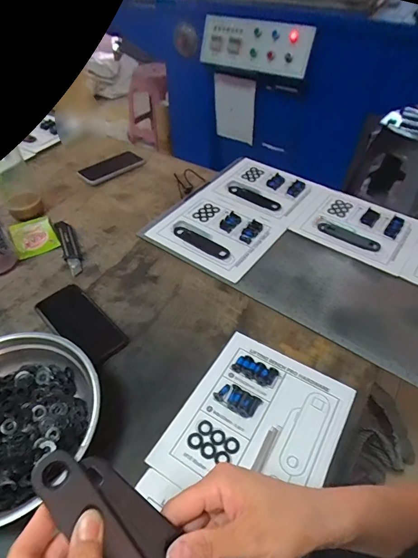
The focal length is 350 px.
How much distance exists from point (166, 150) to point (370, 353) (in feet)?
5.867

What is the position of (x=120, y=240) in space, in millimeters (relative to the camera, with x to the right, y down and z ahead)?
(-181, -78, 718)

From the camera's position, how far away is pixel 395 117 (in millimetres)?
1634

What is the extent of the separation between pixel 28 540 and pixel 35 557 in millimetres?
10

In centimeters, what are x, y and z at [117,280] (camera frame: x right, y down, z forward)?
(-16.7, 0.2, 64.4)

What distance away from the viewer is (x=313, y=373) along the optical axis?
509 mm

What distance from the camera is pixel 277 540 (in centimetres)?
24.0

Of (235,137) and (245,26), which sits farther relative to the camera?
(235,137)

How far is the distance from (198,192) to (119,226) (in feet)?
0.666

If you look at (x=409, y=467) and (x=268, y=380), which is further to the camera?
(x=409, y=467)

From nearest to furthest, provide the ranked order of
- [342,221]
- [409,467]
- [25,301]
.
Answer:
[25,301] < [342,221] < [409,467]

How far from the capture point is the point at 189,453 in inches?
17.05

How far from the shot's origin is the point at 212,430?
0.452m

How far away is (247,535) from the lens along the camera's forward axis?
0.240 m

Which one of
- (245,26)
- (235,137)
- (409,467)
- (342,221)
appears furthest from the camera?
(235,137)

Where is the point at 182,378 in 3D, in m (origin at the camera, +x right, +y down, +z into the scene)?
(-0.038, 0.145, 0.512)

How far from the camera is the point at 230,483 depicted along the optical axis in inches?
10.27

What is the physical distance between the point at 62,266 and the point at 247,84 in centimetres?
123.4

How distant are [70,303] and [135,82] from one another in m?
2.297

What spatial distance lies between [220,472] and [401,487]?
0.169 m

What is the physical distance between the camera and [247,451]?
435 millimetres

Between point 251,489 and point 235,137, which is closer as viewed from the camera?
point 251,489

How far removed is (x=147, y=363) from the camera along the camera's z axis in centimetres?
52.9
